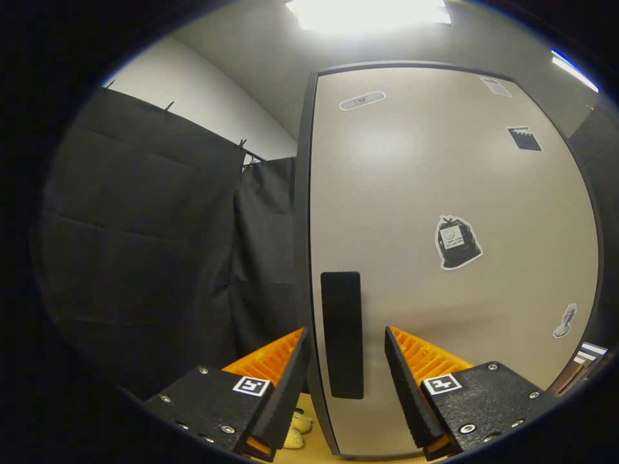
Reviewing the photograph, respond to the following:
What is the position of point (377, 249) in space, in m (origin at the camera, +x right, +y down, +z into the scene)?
(0.063, 0.019, 0.182)

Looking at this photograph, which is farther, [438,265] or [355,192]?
[355,192]

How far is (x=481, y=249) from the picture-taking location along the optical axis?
0.14 meters

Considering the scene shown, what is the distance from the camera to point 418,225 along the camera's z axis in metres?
0.17

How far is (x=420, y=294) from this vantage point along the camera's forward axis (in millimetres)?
157

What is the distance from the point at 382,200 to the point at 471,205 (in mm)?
91

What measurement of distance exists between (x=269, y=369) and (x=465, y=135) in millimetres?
299

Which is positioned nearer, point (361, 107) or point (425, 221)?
point (425, 221)

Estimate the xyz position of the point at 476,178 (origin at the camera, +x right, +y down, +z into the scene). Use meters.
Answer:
(0.165, -0.064, 0.149)

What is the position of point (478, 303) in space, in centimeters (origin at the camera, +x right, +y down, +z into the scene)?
(15.2, 7.6, 13.0)

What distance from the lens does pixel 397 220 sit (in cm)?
17.9

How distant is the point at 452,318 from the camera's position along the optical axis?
13.9cm

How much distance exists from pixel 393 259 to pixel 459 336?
0.11 meters

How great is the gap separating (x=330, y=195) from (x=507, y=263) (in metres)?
0.20

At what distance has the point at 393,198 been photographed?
7.25 inches

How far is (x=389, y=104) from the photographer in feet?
0.68

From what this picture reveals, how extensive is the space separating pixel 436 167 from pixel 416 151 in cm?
3.1

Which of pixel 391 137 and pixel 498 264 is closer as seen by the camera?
pixel 498 264

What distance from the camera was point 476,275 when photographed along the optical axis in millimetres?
137

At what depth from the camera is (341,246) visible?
0.646 ft
